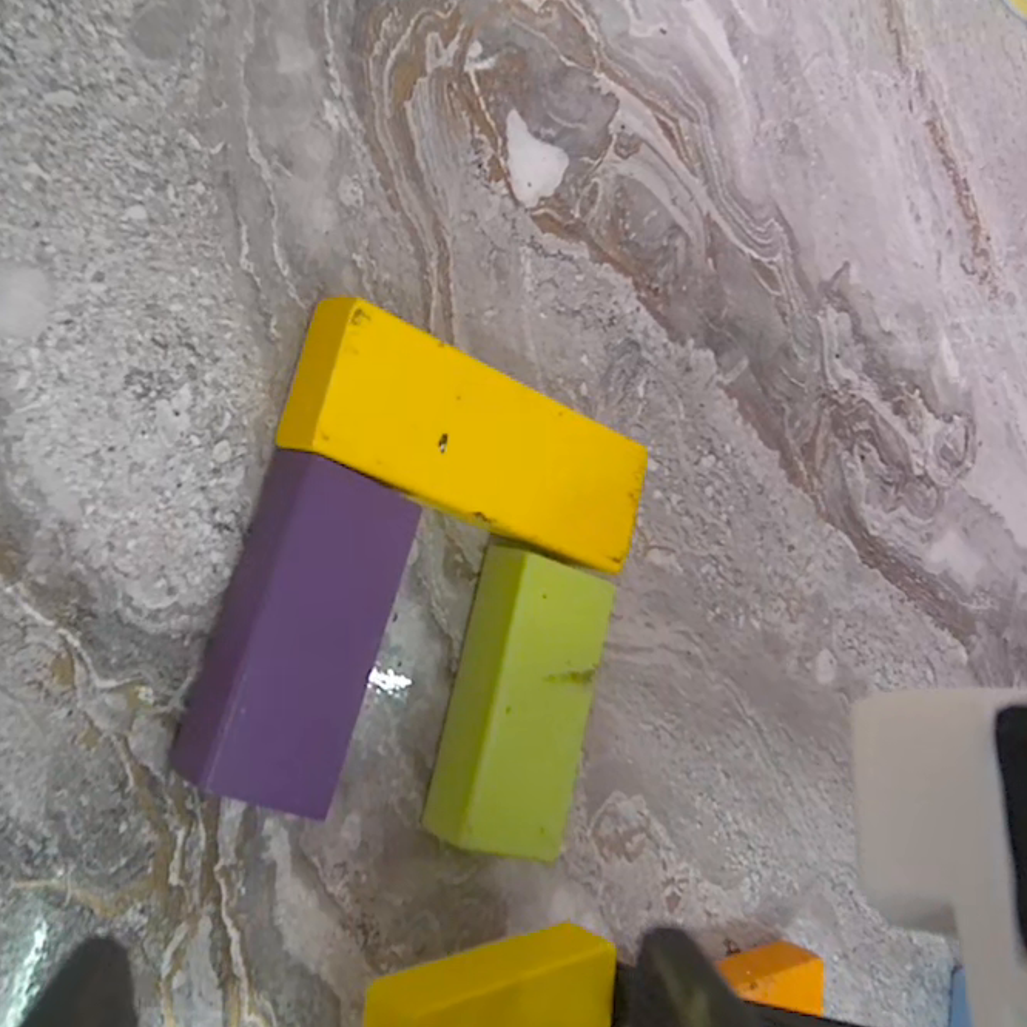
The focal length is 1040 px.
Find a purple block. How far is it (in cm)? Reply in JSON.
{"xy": [269, 713], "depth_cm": 19.0}
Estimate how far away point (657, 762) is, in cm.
27.3
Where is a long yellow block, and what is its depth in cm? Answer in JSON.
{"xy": [403, 404], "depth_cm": 20.8}
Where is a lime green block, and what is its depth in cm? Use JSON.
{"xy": [546, 605], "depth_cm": 23.0}
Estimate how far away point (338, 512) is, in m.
0.199
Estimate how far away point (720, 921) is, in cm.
28.9
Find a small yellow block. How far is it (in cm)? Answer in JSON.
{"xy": [495, 1015], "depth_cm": 20.4}
